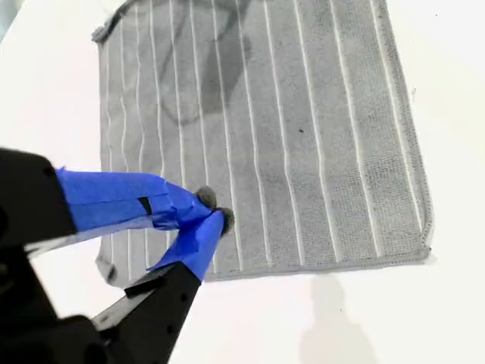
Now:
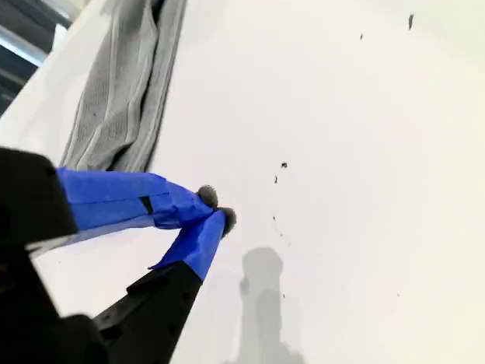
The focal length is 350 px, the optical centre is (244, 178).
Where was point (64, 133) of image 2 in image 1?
[77, 146]
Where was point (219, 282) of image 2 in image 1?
[282, 301]
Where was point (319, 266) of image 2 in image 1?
[363, 293]
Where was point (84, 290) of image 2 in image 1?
hidden
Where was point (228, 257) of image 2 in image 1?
[287, 281]
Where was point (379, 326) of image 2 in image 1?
[410, 334]
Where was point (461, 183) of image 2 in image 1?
[461, 241]
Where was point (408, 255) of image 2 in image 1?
[427, 289]
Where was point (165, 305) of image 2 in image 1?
on the gripper
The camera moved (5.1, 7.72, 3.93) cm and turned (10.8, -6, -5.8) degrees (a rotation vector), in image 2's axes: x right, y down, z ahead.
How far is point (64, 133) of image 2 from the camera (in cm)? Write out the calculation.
In image 1: (77, 146)
Lens distortion: small
With the camera's turn undone = (77, 146) rotated by (-10.8, 6, 5.8) degrees = (121, 198)
Parallax in y = 198 − 133 = 65 px
Pixels from centre = 198 − 178 = 20 px
Depth = (focal length × move down − pixels from centre × move ahead) ÷ parallax = (350 × 7.72 − 20 × 3.93) ÷ 65 = (2702 − 78.6) ÷ 65 = 2623.4 ÷ 65 = 40.4 cm
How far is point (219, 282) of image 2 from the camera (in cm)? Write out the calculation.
In image 1: (282, 301)
Lens distortion: small
With the camera's turn undone = (282, 301) rotated by (-10.8, 6, 5.8) degrees = (307, 390)
Parallax in y = 390 − 282 = 108 px
Pixels from centre = 390 − 178 = 212 px
Depth = (focal length × move down − pixels from centre × move ahead) ÷ parallax = (350 × 7.72 − 212 × 3.93) ÷ 108 = (2702 − 833.16) ÷ 108 = 1868.84 ÷ 108 = 17.3 cm
